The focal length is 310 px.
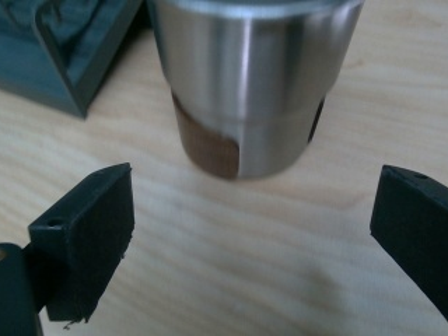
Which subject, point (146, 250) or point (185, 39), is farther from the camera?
point (146, 250)

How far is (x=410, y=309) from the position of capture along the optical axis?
112 mm

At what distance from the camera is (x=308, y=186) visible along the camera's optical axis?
14.3 centimetres

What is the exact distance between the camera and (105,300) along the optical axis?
117 millimetres

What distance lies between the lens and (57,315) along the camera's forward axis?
0.211 ft

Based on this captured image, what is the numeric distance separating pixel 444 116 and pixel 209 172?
13.2cm

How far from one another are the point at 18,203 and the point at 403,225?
15.7 centimetres

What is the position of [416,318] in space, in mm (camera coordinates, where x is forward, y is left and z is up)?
(111, -70, -55)

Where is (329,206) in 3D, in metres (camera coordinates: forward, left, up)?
(0.137, -0.047, -0.017)

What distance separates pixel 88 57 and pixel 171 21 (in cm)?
10.0

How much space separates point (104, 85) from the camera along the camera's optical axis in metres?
0.187

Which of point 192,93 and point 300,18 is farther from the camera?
point 192,93

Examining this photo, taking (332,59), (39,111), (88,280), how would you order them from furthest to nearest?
(39,111)
(332,59)
(88,280)

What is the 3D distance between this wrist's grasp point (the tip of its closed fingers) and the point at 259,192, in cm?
3.1

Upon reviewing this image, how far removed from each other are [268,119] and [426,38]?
172mm

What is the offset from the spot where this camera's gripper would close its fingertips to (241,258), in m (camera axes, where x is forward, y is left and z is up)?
(0.012, 0.001, -0.031)

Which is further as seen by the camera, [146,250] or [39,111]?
[39,111]

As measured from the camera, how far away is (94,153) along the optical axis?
15.8 cm

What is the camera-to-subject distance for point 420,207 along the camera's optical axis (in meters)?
0.073

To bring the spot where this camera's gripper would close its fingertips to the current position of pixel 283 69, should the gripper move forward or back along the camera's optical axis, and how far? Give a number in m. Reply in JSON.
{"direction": "back", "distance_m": 0.024}

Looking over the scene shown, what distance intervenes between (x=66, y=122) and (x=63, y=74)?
0.033 meters

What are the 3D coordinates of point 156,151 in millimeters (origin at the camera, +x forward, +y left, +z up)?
(157, 35, 8)

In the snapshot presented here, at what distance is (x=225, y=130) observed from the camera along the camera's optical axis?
11.6cm

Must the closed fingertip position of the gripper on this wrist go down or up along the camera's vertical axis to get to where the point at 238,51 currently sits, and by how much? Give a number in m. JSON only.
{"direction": "up", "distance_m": 0.038}

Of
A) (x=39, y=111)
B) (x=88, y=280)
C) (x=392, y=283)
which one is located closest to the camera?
(x=88, y=280)

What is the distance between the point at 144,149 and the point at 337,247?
0.103 metres

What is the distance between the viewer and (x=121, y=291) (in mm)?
119
